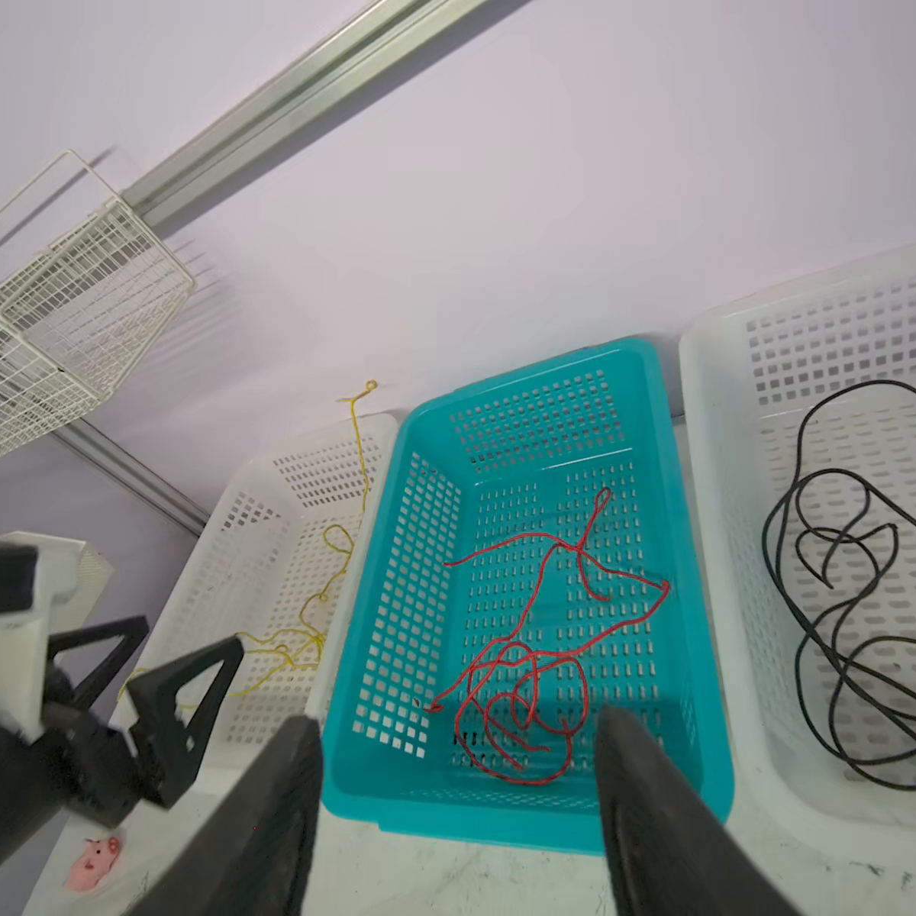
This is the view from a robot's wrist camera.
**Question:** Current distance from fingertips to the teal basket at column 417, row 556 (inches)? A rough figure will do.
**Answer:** 16

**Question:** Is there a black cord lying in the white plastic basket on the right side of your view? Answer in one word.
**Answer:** Yes

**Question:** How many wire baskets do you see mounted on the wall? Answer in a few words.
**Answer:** One wire basket

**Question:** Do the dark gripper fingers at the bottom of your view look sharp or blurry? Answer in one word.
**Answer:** Blurry

